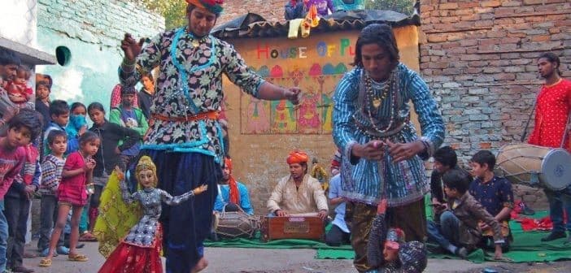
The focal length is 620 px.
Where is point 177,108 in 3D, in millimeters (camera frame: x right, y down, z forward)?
(-653, -170, 3754)

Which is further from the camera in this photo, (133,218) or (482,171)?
(482,171)

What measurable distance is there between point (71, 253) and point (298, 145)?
4996 mm

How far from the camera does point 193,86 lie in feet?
12.3

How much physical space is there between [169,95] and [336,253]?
3384 mm

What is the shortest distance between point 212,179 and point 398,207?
1182mm

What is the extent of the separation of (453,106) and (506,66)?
0.98 m

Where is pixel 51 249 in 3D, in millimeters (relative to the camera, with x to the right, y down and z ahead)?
(-2159, 1048, 5723)

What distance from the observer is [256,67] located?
10570mm

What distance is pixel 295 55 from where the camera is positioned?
33.8 ft

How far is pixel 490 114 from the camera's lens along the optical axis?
941 cm

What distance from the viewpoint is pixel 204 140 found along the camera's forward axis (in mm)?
3801

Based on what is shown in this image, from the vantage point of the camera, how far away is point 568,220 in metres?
7.11

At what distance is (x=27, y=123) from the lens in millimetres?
4531

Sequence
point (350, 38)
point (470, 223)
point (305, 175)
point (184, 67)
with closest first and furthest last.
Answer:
point (184, 67), point (470, 223), point (305, 175), point (350, 38)

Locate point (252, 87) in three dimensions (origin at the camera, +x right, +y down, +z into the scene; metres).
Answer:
(-0.21, -0.32, 4.02)

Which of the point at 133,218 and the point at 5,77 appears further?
the point at 5,77

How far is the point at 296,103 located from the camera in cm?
379

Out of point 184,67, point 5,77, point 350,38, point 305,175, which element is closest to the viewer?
point 184,67

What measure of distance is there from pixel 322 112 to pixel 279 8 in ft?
44.5

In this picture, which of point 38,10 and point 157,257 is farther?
point 38,10

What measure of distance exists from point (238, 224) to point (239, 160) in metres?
2.84

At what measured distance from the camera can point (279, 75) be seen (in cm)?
1043
